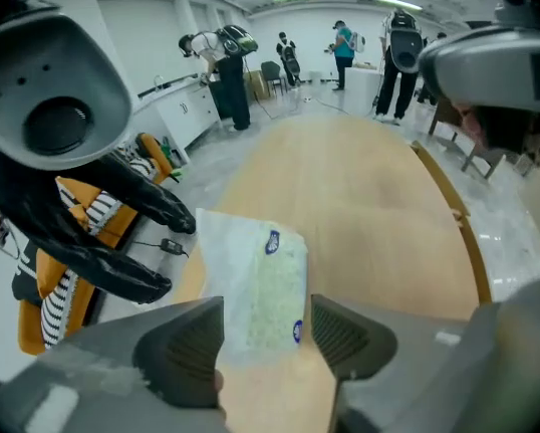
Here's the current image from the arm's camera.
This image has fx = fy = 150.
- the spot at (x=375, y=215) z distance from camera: 22.4 centimeters
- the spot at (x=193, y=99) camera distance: 139.5 centimeters
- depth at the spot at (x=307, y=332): 14.8 centimeters
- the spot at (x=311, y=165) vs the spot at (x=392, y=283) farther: the spot at (x=311, y=165)
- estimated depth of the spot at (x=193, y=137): 152.9 centimeters
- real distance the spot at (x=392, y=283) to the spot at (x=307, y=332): 12.6 centimeters
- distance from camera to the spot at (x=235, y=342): 15.0 centimeters
